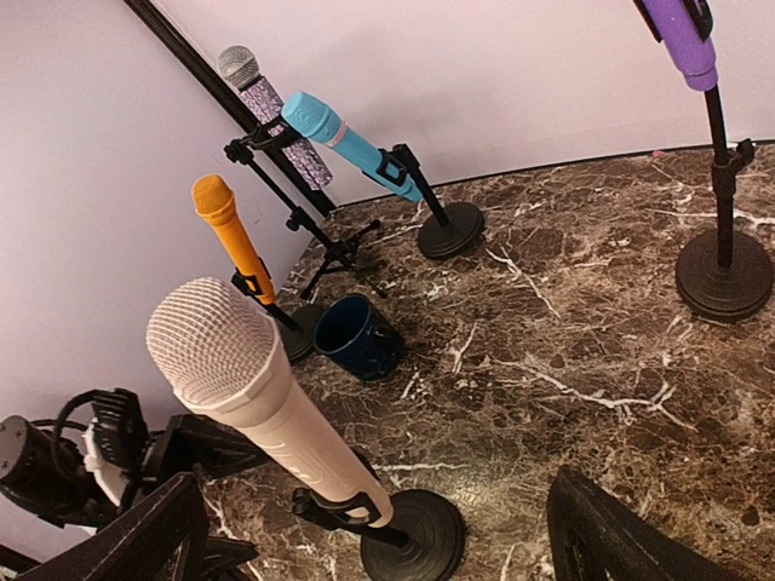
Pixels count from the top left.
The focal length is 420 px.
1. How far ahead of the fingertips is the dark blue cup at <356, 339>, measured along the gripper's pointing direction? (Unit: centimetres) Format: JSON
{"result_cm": 34}
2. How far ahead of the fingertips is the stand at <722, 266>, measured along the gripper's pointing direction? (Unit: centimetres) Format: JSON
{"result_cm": 23}
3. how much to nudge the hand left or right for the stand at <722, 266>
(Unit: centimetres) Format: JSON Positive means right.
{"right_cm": 34}
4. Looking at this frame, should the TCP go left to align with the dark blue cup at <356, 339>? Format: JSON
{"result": true}
